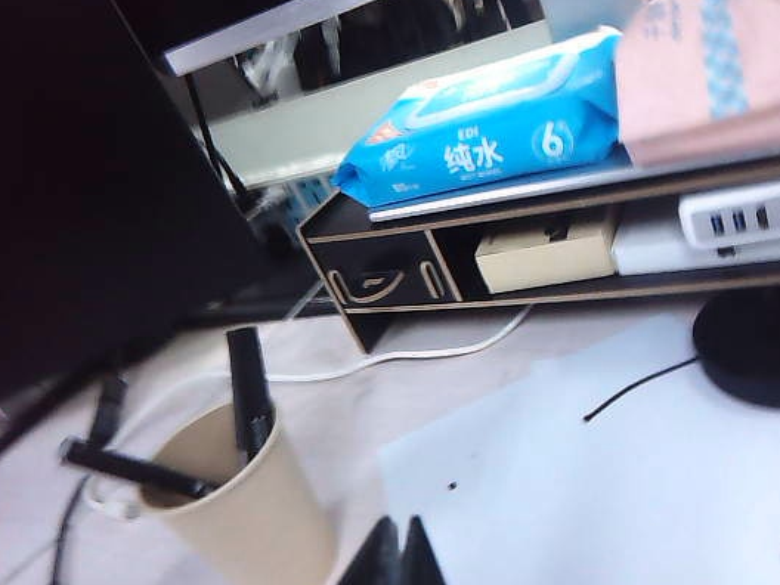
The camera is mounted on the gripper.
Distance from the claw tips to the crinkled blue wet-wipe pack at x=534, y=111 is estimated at 32.1 cm.
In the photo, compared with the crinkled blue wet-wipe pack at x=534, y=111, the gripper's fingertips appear lower.
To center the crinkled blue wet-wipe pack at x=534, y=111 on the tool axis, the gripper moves 4.0 cm right and 4.6 cm down.
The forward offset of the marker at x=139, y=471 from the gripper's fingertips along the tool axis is 15.7 cm.
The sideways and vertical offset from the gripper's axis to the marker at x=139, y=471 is 15.1 cm left and 17.1 cm down.
